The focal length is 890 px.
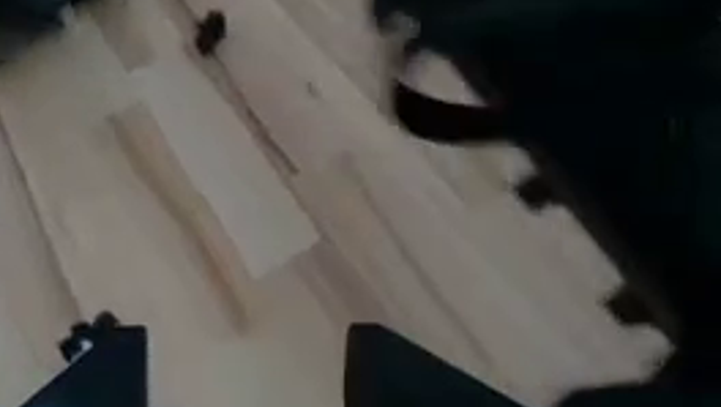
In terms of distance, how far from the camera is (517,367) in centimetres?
42.3

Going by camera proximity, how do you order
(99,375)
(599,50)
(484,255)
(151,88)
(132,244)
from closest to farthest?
(99,375)
(599,50)
(484,255)
(132,244)
(151,88)

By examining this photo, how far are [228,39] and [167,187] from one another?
0.127m

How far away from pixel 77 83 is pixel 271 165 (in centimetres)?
17.3

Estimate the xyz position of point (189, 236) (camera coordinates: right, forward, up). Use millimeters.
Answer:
(-96, 497, -19)

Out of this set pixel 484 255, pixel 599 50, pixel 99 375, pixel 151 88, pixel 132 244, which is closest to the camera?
pixel 99 375

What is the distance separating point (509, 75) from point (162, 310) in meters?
0.292

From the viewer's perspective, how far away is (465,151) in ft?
1.654

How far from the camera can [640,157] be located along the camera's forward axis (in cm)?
23.0

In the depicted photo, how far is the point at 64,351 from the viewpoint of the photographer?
0.457m

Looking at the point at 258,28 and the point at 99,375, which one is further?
the point at 258,28

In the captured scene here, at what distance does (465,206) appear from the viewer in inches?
18.98

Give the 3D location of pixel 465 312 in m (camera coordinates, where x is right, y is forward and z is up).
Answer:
(0.047, 0.443, -0.052)

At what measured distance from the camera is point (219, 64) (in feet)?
1.911

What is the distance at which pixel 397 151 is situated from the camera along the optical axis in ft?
1.680

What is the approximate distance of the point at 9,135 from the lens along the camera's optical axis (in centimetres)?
57.6

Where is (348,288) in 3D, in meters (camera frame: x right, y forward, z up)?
(-0.008, 0.461, -0.043)

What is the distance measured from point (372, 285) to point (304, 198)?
0.231 ft

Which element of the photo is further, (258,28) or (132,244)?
(258,28)

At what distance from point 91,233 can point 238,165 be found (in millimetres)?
96

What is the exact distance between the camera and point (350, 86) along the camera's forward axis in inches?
21.69

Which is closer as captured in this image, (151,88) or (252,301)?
(252,301)

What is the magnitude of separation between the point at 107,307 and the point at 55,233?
0.071 meters
